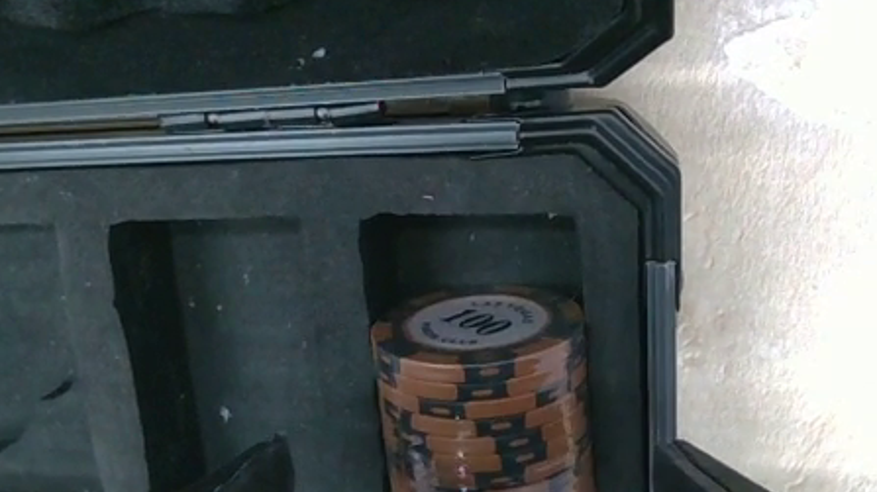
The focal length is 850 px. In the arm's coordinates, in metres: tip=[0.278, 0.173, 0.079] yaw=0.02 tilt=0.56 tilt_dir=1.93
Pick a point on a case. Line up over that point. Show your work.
Case: at (126, 48)
Spot straight below the gripper: (472, 452)
Offset right in the image ≈ -0.068 m
Offset up in the image ≈ 0.069 m
Image right, in the arm's axes = (cos(yaw), sin(yaw)) = (cos(0.02), sin(0.02)) = (1.000, 0.020)
Image up, in the arm's axes = (-sin(yaw), cos(yaw)) = (-0.020, 1.000)
Move = offset right × image right + offset up × image up = -0.068 × (1.000, 0.020) + 0.069 × (-0.020, 1.000) = (-0.069, 0.068) m
Target = tip + move = (0.278, 0.173) + (-0.069, 0.068) = (0.209, 0.241) m
Distance to move = √((-0.069)² + 0.068²) = 0.097 m
Already lined up (within 0.02 m)? 0.097 ≥ 0.02, so no
